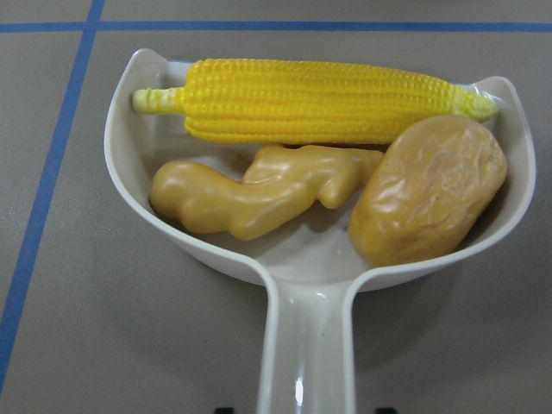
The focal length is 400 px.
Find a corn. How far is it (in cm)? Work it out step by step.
Location: (252, 101)
Opposite edges: (133, 98), (496, 106)
Apparent span = √((496 - 133)² + (106 - 98)²) = 363 px
Physical span ≈ 21.1 cm
Distance from the camera = focal length · physical span / apparent span = 400 · 21.1 / 363 = 23.3 cm
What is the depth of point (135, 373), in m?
0.197
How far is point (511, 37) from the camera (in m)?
0.303
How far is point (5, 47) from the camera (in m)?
0.297
